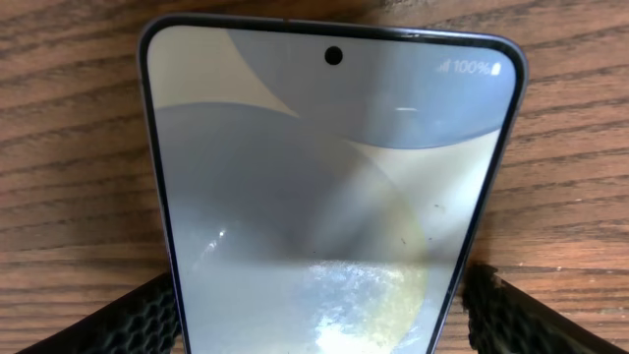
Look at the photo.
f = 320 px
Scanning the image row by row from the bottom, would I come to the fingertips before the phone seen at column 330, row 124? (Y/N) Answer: Y.
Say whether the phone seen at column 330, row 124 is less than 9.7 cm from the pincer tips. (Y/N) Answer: Y.
